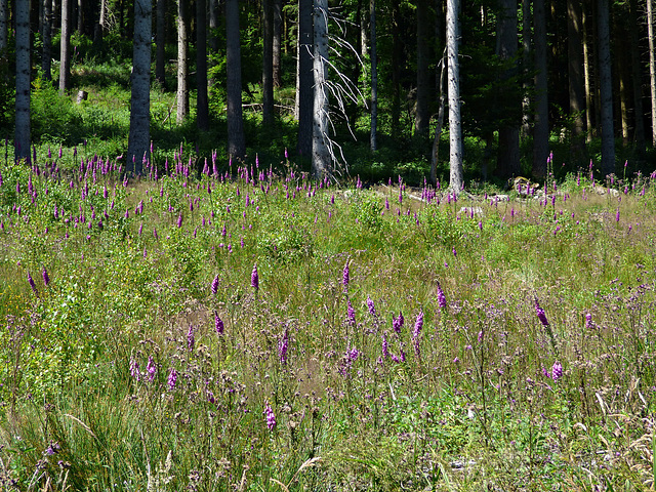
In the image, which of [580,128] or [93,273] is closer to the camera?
[93,273]

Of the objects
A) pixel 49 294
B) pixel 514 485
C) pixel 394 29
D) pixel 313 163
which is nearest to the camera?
pixel 514 485

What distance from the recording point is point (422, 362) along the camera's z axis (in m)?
6.65

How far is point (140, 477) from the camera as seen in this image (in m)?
4.27

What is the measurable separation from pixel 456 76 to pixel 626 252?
12.4 metres

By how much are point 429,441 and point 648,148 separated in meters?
49.7

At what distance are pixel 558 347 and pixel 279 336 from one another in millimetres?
2271

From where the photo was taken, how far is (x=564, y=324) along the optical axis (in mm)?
8086

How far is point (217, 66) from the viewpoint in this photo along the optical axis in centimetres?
4697

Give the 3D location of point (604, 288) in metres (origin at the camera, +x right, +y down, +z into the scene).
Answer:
(2.65, 0.41, 9.90)

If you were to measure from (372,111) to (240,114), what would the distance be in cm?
757

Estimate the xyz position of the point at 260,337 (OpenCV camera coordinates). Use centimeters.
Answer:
(-48, 65, 734)

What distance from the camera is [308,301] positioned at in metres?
9.45

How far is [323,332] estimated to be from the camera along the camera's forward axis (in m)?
7.83

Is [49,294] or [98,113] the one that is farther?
[98,113]

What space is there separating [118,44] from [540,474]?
239ft

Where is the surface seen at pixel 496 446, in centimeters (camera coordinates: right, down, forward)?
(83, 98, 506)

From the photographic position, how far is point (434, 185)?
105ft

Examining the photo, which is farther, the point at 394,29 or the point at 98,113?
the point at 394,29

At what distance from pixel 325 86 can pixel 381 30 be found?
119ft

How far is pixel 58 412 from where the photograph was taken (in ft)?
16.2

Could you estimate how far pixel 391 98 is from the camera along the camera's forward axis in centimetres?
4853

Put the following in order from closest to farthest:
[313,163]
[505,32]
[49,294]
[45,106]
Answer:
[49,294] → [313,163] → [505,32] → [45,106]
